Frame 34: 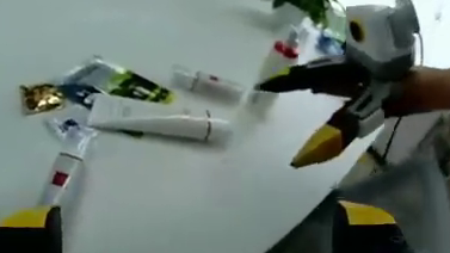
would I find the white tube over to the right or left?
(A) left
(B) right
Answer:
A
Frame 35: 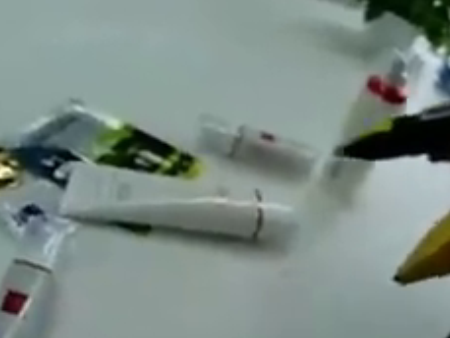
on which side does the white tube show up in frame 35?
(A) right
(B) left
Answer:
B
